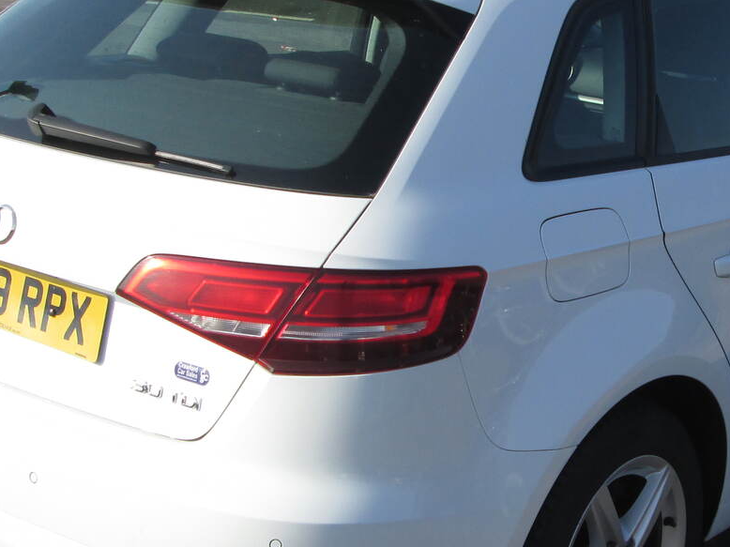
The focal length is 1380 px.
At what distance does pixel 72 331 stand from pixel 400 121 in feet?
2.37

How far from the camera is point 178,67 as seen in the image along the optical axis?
293cm

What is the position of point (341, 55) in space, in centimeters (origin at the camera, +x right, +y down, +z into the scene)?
(-4, -43, 274)

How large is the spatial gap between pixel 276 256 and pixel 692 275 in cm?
102

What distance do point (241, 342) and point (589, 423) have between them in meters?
0.72

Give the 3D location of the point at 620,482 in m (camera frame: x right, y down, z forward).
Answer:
(0.56, 0.46, 3.01)

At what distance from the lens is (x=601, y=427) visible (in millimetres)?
2802

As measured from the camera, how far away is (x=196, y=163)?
2632 mm

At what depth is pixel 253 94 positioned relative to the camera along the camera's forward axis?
2.78 meters

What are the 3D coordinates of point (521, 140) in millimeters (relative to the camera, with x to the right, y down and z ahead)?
(306, -261, 2692)

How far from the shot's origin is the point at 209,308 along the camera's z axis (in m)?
2.49

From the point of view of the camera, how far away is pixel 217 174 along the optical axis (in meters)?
2.60

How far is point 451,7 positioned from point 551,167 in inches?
14.7

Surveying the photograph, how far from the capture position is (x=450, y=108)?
8.60ft

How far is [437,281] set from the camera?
2.46 m

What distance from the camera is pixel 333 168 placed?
2.55 metres
